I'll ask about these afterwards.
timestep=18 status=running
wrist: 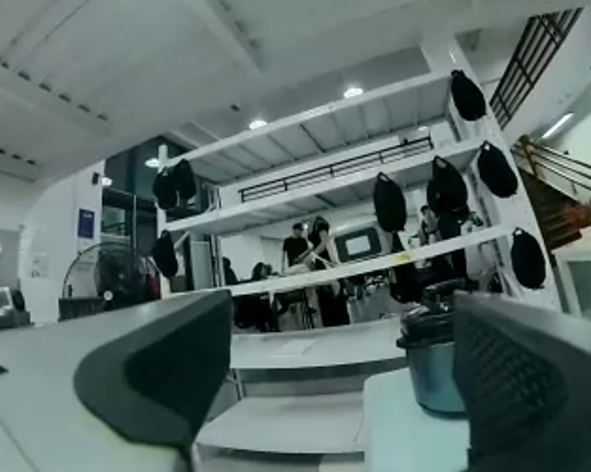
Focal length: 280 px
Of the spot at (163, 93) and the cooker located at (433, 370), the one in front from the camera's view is the cooker located at (433, 370).
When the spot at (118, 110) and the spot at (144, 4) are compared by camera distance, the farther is the spot at (118, 110).
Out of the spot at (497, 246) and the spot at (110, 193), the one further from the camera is the spot at (110, 193).
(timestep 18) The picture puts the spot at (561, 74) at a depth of 2.88 meters.
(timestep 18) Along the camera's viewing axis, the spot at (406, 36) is 1.82 meters out.
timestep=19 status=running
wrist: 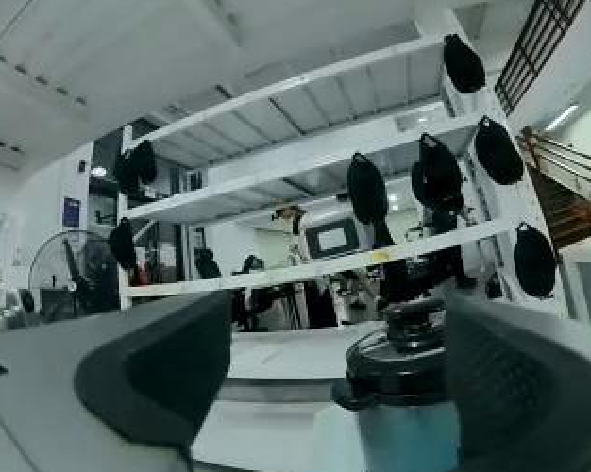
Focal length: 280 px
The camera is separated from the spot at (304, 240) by 1.34 meters.
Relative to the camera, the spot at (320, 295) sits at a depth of 2.73 meters.
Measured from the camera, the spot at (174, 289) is 1.41 meters away.
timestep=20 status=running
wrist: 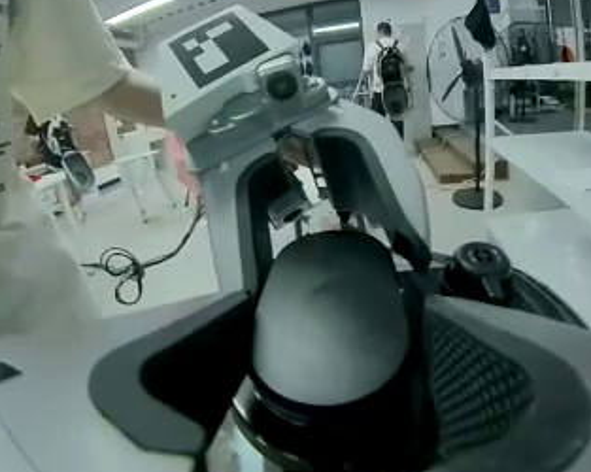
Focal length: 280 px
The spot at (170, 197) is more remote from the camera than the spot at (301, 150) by 3.30 meters.
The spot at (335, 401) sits 0.08 meters from the camera.
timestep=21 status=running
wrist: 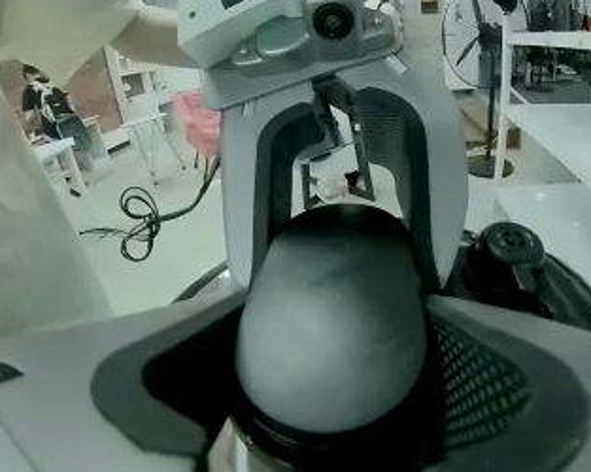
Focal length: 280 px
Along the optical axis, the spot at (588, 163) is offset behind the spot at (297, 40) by 0.48 meters.
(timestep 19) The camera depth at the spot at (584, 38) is 2.05 meters.
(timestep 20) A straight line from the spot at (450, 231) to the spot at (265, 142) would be 1.98 meters long.
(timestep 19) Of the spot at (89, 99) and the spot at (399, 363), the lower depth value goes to the spot at (399, 363).
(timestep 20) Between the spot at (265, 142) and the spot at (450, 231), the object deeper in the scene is the spot at (450, 231).
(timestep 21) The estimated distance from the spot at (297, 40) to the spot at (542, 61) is 5.34 meters.
